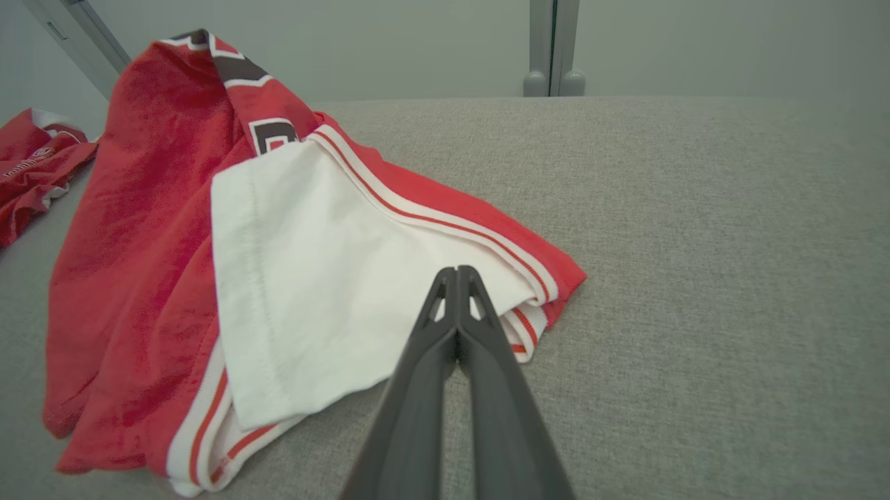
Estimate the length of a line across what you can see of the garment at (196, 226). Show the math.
Actual size ≈ 19.7 cm
Edge pixels: (157, 473), (226, 44)
Size in pixels = √((226 − 157)² + (473 − 44)²) = 435 px
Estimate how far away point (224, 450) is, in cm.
13.7
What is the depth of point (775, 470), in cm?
11.4
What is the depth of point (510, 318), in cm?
14.6
